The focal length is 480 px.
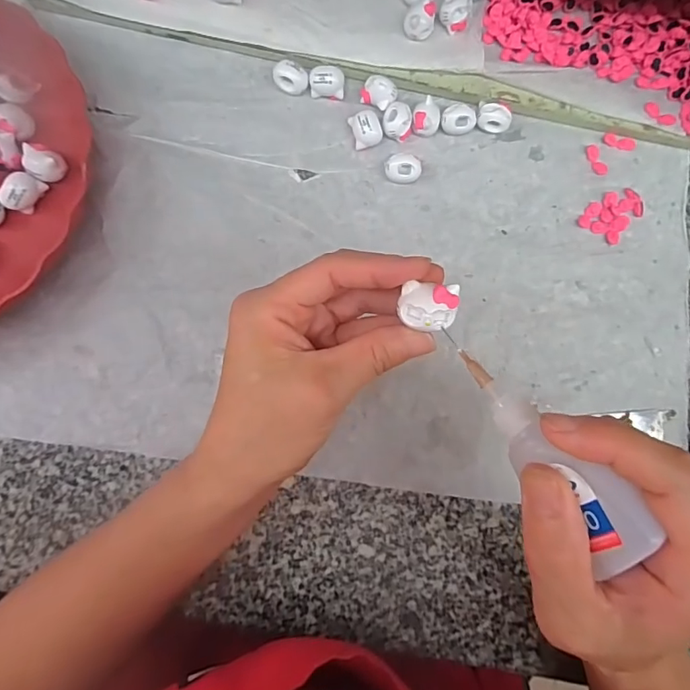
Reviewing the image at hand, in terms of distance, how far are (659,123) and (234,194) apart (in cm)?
31.8

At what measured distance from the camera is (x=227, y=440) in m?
0.211

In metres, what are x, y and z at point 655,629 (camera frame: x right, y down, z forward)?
(0.102, 0.090, 0.167)

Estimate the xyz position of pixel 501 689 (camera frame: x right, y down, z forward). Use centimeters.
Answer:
(12.6, 26.4, 41.9)

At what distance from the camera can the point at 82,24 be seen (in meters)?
0.340

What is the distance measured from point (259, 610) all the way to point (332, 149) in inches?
12.28

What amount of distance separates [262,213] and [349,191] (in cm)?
6.5

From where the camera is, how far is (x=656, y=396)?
0.341m

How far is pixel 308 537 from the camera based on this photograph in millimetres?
340

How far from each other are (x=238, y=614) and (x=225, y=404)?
0.190m

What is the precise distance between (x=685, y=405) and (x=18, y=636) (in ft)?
1.367

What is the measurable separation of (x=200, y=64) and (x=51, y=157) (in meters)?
0.123

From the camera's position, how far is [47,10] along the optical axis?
339mm

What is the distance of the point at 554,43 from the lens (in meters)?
0.318

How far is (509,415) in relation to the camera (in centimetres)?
18.6

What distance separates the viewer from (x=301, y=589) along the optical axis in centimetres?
34.0

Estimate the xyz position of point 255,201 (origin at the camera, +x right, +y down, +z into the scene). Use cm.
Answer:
(-6.3, -10.5, 33.8)

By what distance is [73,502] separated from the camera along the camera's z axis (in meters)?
0.341
